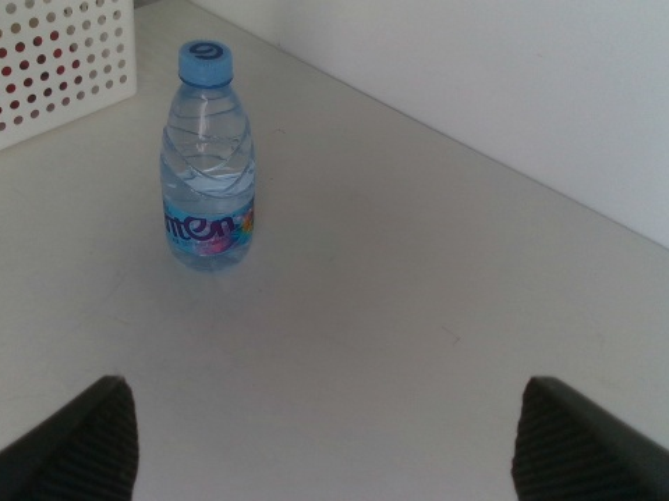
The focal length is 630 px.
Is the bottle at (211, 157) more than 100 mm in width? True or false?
false
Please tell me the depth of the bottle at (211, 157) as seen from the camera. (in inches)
Looks like 15.9 in.
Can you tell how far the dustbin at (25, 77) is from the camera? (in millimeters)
I'd say 523 mm.
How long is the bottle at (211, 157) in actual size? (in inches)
Somewhere around 6.3 in.
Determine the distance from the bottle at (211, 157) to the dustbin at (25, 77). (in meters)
Around 0.223 m.
